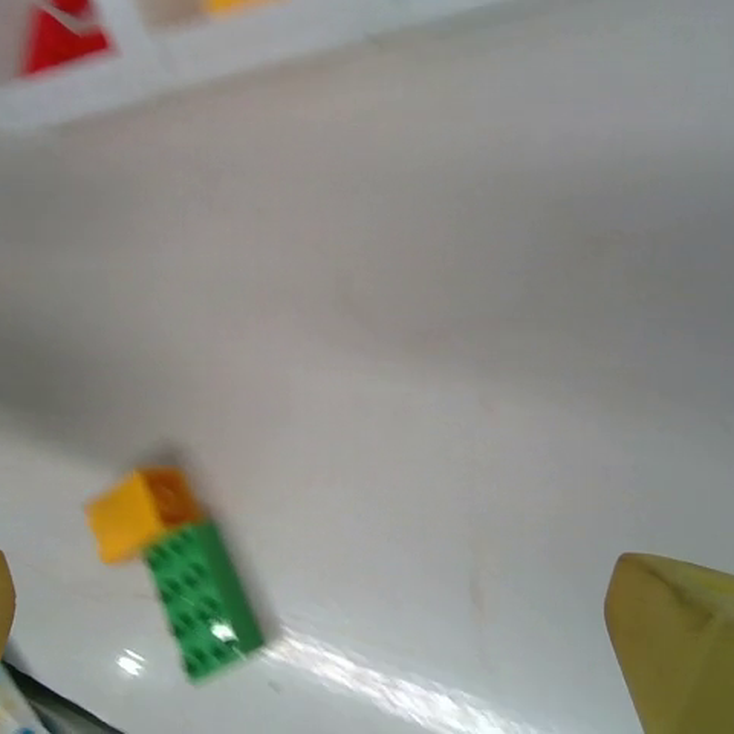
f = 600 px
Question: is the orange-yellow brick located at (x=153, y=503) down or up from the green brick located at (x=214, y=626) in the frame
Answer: Up

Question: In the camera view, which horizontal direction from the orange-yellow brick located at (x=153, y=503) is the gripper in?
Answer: Right

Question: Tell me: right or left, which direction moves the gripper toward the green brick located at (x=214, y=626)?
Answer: Left

